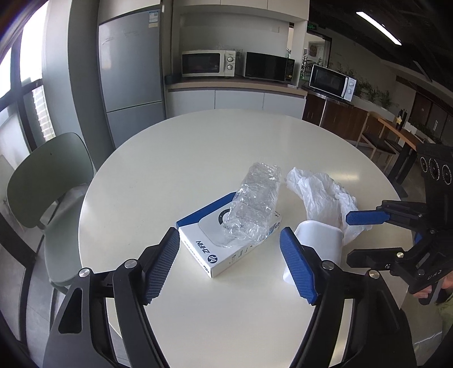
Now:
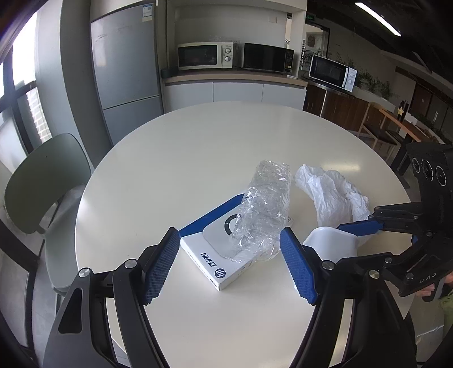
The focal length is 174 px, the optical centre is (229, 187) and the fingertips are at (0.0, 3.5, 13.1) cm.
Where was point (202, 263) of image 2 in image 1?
[197, 250]
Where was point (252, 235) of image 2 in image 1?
[242, 224]
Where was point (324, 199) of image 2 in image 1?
[312, 198]
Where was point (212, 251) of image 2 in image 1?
[206, 239]
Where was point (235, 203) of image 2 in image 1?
[229, 200]
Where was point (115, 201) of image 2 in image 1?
[118, 199]
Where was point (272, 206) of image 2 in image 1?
[260, 200]
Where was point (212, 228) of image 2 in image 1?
[207, 219]
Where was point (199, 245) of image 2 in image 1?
[195, 233]
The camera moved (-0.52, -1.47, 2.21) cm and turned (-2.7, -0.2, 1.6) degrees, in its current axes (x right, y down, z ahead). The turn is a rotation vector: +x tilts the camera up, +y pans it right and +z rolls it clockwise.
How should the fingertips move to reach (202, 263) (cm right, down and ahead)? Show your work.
Match in image 1: (197, 250)
Lens distortion: too large to triangulate
Depth ≈ 15.4 cm
Right of the camera ≈ -2.5 cm
Down from the camera ≈ 7.4 cm
From the fingertips = (right, down, depth) − fingertips = (-2.5, 7.4, 15.4) − (0.0, 3.5, 13.1) = (-2.5, 3.9, 2.3) cm
Is that point where the fingertips would close? no
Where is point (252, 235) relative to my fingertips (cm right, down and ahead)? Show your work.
Match in image 1: (242, 224)
Lens distortion: small
With the camera's turn undone = (242, 224) rotated by (2.7, 0.2, -1.6) degrees = (243, 215)
Shift in y = 215 − 235 = -20 px
Pixels from centre = 215 − 187 = 28 px
Depth = (focal length × move down − pixels from centre × move ahead) ÷ shift = (174 × (-1.47) − 28 × 2.21) ÷ (-20) = (-255.78 − 61.88) ÷ (-20) = -317.66 ÷ (-20) = 15.9 cm
Right of the camera ≈ 2.2 cm
Down from the camera ≈ 4.6 cm
From the fingertips = (right, down, depth) − fingertips = (2.2, 4.6, 15.9) − (0.0, 3.5, 13.1) = (2.2, 1.1, 2.8) cm
Is that point where the fingertips would close? no
